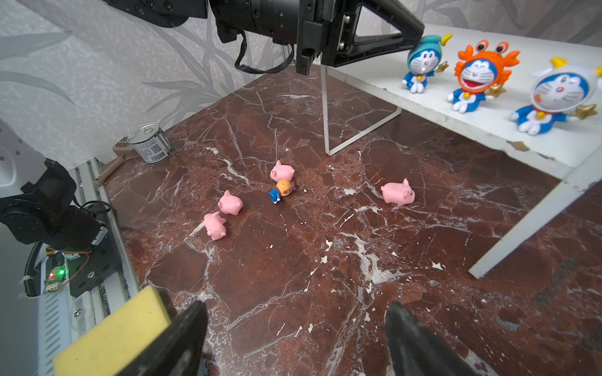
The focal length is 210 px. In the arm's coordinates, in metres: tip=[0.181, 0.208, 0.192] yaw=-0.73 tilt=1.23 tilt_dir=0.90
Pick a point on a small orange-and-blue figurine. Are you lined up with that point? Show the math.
Small orange-and-blue figurine: pixel (282, 191)
Spot straight below the gripper: (322, 363)
Offset right in the image ≈ -0.044 m
Offset up in the image ≈ 0.222 m
Image right, in the arm's axes = (cos(yaw), sin(yaw)) = (cos(-0.73), sin(-0.73)) = (0.745, -0.667)
Image up, in the arm's axes = (-sin(yaw), cos(yaw)) = (0.667, 0.745)
Move = offset right * image right + offset up * image up = -0.044 * (0.745, -0.667) + 0.222 * (0.667, 0.745) = (0.115, 0.195) m
Goal = tip + move = (0.181, 0.208) + (0.115, 0.195) = (0.296, 0.403) m
Distance to move = sqrt(0.115^2 + 0.195^2) = 0.226 m
Lined up (within 0.02 m)? 0.226 >= 0.02, so no
